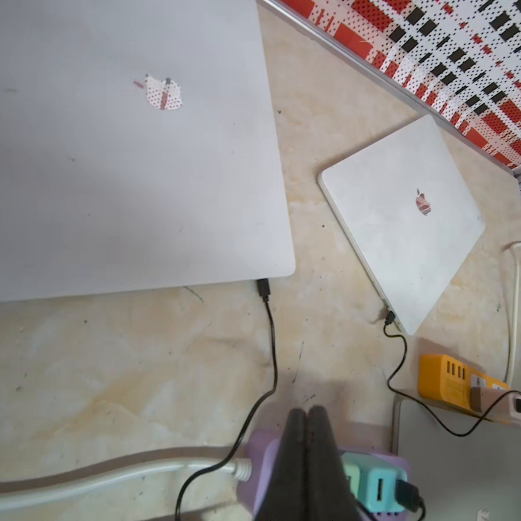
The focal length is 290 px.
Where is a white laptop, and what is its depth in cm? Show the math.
Pixel: (397, 194)
Endpoints: (372, 144), (448, 284)
Size in pixels = sqrt((448 - 372)**2 + (284 - 144)**2) = 159 px
Real size ~ 21.1 cm
Distance from the camera = focal length * real size / size in pixels = 290 * 21.1 / 159 = 38.5 cm
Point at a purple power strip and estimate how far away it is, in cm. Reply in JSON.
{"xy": [264, 440], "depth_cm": 22.3}
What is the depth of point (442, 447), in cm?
33.7
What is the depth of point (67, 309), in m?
0.192
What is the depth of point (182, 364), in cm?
22.2
